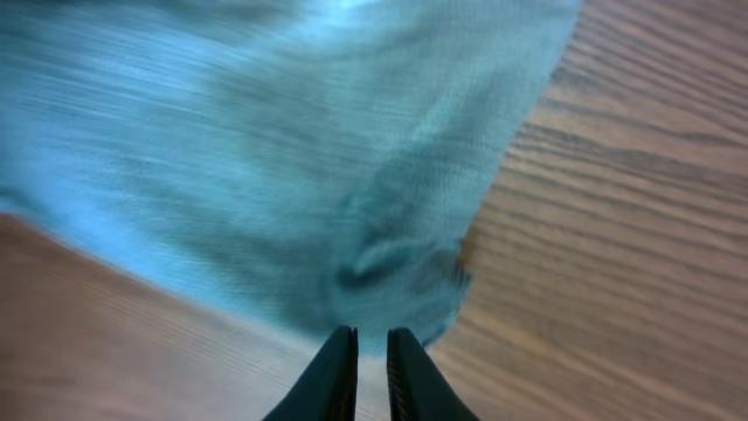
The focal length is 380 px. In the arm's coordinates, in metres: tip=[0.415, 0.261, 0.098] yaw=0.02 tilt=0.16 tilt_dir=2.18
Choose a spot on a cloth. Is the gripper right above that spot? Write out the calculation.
Cloth: pixel (255, 142)
Going straight down, the gripper lands at: (389, 219)
Offset right in the image ≈ -0.069 m
Offset up in the image ≈ 0.037 m
Image right, in the arm's axes = (cos(yaw), sin(yaw)) = (cos(0.02), sin(0.02)) = (1.000, 0.020)
Image up, in the arm's axes = (-sin(yaw), cos(yaw)) = (-0.020, 1.000)
Move = offset right × image right + offset up × image up = -0.069 × (1.000, 0.020) + 0.037 × (-0.020, 1.000) = (-0.070, 0.036) m
Goal = tip + move = (0.415, 0.261) + (-0.070, 0.036) = (0.345, 0.297) m
Length of the move = √((-0.070)² + 0.036²) = 0.079 m
Lined up (within 0.02 m)? 0.079 ≥ 0.02, so no
